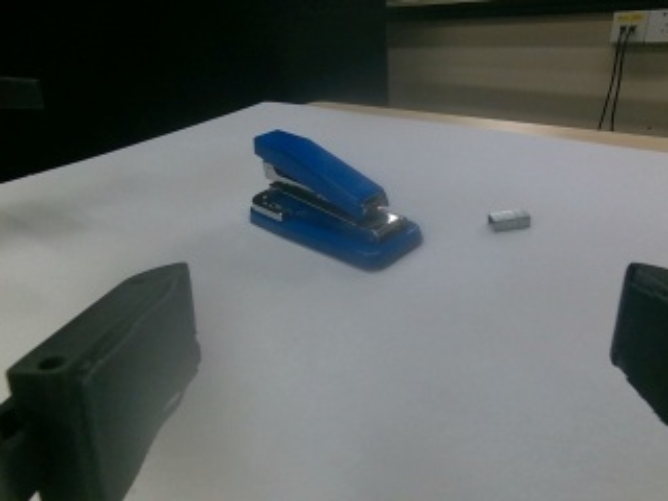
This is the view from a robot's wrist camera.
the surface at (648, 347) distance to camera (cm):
8
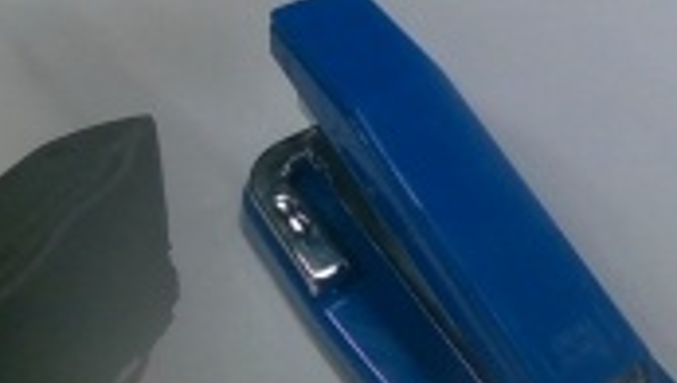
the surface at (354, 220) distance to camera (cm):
20
